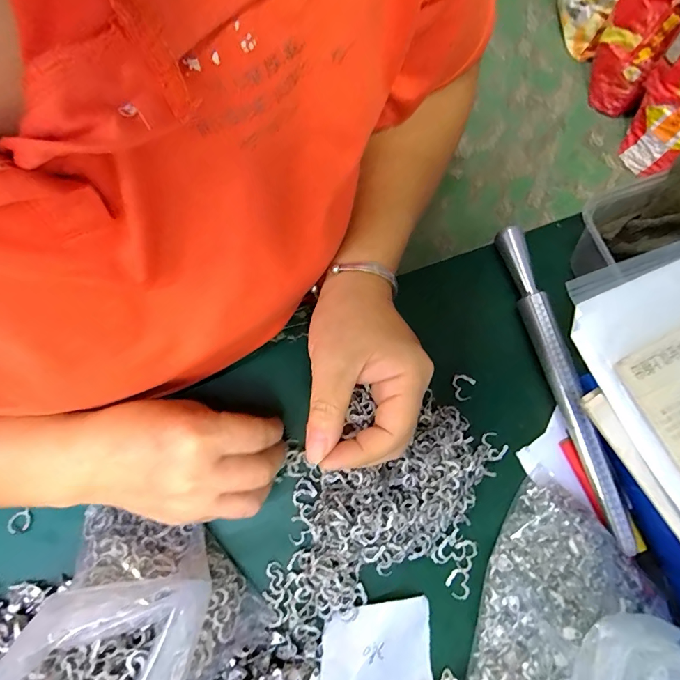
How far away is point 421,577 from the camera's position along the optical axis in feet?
0.87

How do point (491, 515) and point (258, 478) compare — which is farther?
point (491, 515)

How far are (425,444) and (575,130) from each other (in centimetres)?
144.2

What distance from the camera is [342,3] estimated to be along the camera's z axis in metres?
0.14

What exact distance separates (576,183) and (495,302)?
118.8 centimetres

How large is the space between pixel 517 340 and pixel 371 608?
218mm

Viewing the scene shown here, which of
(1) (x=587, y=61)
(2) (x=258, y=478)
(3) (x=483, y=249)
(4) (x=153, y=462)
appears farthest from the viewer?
(1) (x=587, y=61)

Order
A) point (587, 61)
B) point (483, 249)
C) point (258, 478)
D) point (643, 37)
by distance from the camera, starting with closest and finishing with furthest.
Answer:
point (258, 478), point (483, 249), point (643, 37), point (587, 61)

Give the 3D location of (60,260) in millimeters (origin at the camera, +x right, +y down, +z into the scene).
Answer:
(-114, -33, 159)

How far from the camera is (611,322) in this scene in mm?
210

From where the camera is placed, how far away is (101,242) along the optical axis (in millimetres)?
163

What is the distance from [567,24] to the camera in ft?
4.50

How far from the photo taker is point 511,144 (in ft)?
3.95

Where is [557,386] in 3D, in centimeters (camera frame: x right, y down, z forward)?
(15.8, 3.4, 28.3)

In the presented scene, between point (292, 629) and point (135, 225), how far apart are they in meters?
0.26

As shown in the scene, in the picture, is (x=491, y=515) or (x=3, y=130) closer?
(x=3, y=130)

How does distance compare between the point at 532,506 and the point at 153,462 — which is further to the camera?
the point at 532,506

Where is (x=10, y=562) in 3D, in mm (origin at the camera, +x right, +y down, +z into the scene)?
(-224, 151, 265)

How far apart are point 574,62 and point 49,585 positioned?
73.81 inches

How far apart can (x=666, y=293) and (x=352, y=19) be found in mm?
212

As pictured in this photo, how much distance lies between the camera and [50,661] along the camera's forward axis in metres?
0.23

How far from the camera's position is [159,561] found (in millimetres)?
245

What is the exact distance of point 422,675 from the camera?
247 millimetres
